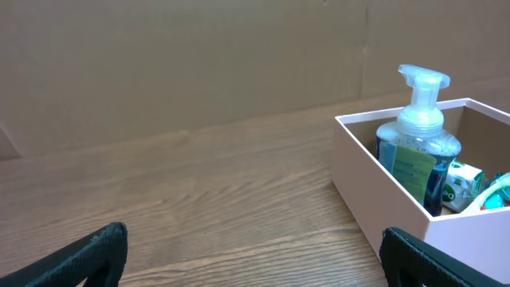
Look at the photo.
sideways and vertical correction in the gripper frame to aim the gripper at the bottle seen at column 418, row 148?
168 millimetres to the right, then 48 millimetres down
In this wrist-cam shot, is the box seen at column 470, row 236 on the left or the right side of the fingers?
Right
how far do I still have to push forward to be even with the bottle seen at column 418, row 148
165 millimetres
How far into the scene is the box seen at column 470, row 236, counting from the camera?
187 millimetres
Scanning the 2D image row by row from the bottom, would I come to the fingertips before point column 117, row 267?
No
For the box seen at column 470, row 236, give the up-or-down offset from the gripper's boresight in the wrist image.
70 millimetres down
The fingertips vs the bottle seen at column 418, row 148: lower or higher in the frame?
Lower
